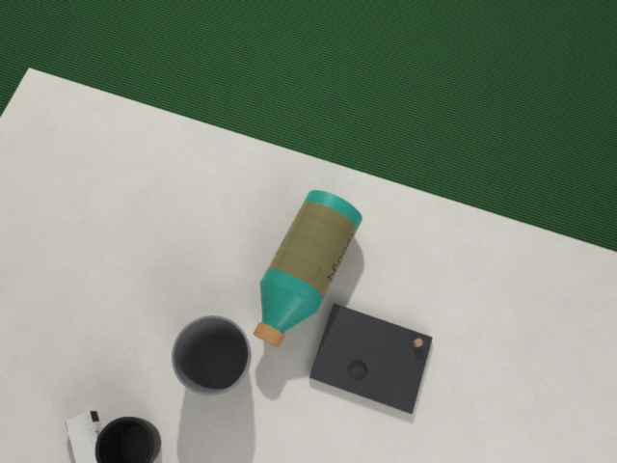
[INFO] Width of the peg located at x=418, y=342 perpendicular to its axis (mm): 8
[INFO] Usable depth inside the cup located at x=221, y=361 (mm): 67
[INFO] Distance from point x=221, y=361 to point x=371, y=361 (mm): 158
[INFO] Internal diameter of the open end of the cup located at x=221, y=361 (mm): 69
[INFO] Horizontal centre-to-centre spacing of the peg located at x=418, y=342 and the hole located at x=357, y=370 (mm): 69
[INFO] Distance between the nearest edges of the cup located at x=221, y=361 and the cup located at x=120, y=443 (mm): 47
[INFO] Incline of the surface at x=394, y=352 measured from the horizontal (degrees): 0
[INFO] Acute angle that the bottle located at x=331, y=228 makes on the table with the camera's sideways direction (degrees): 64
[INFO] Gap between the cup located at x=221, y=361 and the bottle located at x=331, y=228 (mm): 9
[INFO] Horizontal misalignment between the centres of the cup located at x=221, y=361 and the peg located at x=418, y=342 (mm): 208
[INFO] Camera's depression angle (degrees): 72
